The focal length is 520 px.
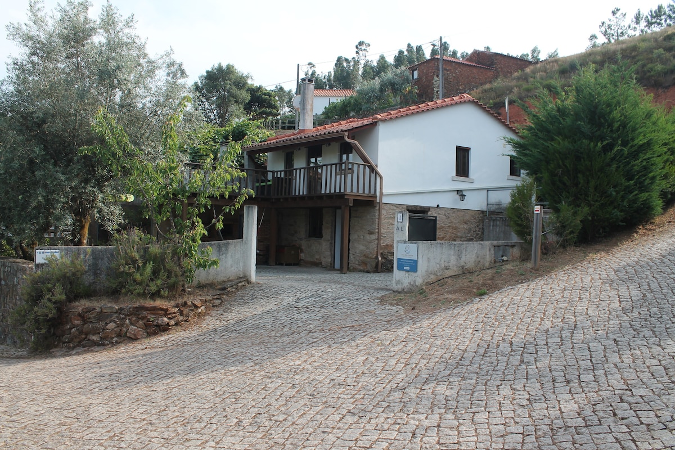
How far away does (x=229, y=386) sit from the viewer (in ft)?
19.6

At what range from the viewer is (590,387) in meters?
4.71

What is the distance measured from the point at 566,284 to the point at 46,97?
38.0ft

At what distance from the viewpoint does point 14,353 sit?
9.69m

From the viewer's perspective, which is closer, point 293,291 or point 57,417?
point 57,417

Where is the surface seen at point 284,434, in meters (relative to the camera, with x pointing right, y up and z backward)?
(-0.47, -1.85, -4.60)

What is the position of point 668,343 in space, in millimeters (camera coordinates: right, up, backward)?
(3513, -1257, -5520)

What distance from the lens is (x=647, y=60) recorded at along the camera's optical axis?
2762 cm

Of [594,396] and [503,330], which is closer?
[594,396]

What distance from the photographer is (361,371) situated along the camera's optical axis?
19.8ft

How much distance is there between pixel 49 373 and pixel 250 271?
16.6 ft

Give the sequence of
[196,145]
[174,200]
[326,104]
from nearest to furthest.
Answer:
[174,200]
[196,145]
[326,104]

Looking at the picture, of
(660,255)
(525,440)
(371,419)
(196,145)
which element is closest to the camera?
(525,440)

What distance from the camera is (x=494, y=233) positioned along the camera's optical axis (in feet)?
59.5

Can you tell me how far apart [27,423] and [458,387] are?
453 cm

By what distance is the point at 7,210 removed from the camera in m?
11.7

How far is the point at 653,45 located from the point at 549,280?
26.8 m

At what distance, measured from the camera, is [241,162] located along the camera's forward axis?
81.4 ft

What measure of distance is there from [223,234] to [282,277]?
26.5 feet

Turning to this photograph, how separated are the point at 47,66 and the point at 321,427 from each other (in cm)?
1143

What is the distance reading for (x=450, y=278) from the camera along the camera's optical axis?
10.9 metres

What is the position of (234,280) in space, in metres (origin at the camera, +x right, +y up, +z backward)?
(-2.31, -1.25, -11.73)

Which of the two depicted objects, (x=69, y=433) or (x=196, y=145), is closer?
(x=69, y=433)
